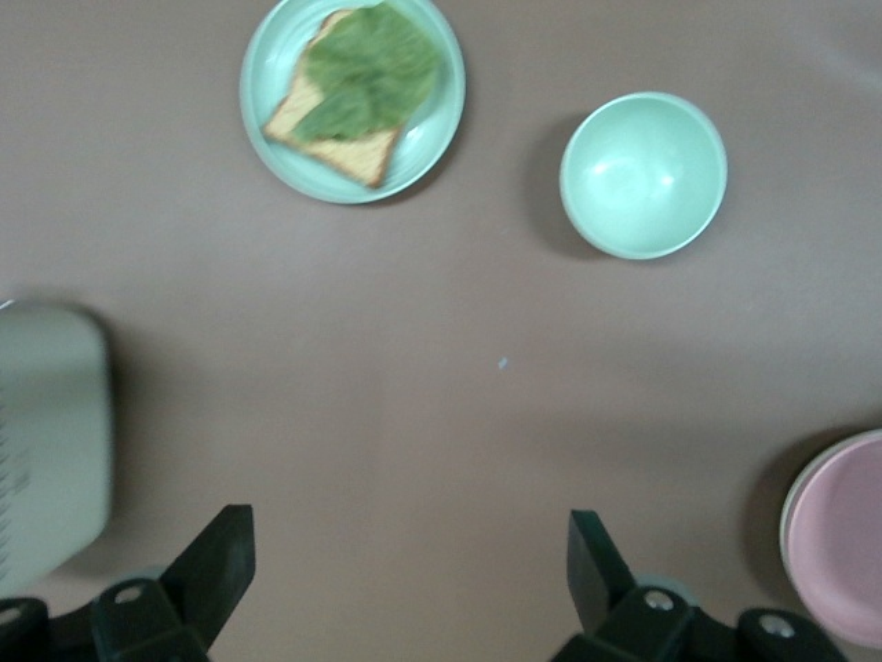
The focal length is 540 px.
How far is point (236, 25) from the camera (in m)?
0.499
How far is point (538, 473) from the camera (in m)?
0.525
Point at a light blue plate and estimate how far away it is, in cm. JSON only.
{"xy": [290, 26], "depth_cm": 48.8}
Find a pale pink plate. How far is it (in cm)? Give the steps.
Pixel: (831, 520)
Edges: (831, 448), (831, 630)
Apparent span = 630 − 448 = 182 px
True span ≈ 16.4 cm
Distance from the camera = focal length × true span ÷ apparent span = 540 × 16.4 ÷ 182 = 48.7 cm
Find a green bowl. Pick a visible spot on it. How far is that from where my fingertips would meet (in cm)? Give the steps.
Where the fingertips would meet: pixel (411, 539), depth ≈ 16.4 cm
Green bowl: pixel (644, 168), depth ≈ 48.5 cm
Ahead = object depth − fingertip depth = 48.5 − 16.4 = 32.1 cm
Right of the fingertips ≈ 19.2 cm
Down from the fingertips ≈ -21.5 cm
Total distance = √(ahead² + right² + down²) = √(32.1² + 19.2² + (-21.5)²) = 43.1 cm
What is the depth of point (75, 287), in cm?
53.0
